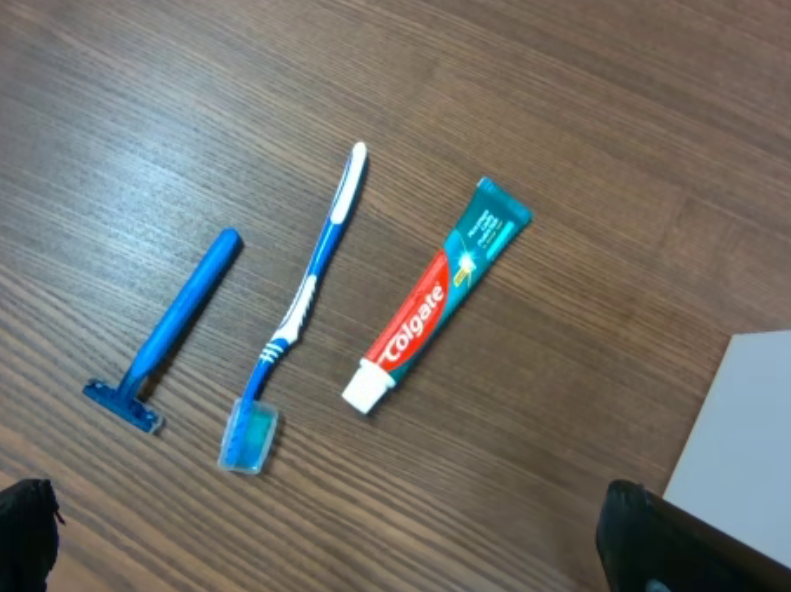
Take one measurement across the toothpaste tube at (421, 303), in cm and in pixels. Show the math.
Real span ≈ 14.2 cm
Edge pixels: (346, 398), (508, 196)
Span in pixels = √((508 - 346)² + (398 - 196)²) = 259 px
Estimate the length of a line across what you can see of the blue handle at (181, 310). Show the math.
Real span ≈ 10.2 cm
Edge pixels: (121, 396), (236, 232)
Span in pixels = √((236 - 121)² + (396 - 232)²) = 200 px
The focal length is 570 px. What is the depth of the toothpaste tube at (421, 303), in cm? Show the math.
Depth = focal length × real span / span in pixels = 570 × 14.2 / 259 = 31.3 cm
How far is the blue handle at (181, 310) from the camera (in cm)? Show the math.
Depth = focal length × real span / span in pixels = 570 × 10.2 / 200 = 29.1 cm
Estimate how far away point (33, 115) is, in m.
0.311
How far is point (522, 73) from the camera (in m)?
0.327
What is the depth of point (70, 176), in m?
0.308
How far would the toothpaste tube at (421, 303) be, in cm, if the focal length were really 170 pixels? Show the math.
Depth = focal length × real span / span in pixels = 170 × 14.2 / 259 = 9.3 cm
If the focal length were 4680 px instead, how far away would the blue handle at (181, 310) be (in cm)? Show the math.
Depth = focal length × real span / span in pixels = 4680 × 10.2 / 200 = 238.7 cm
